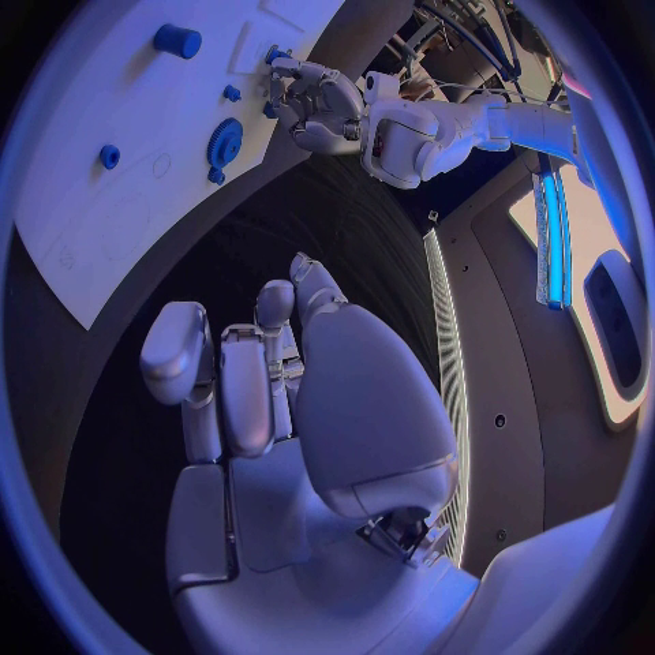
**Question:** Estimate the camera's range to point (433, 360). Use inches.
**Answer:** 55.7 inches.

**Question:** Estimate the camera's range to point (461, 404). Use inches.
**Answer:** 44.7 inches.

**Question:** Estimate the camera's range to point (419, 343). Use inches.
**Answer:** 52.5 inches.

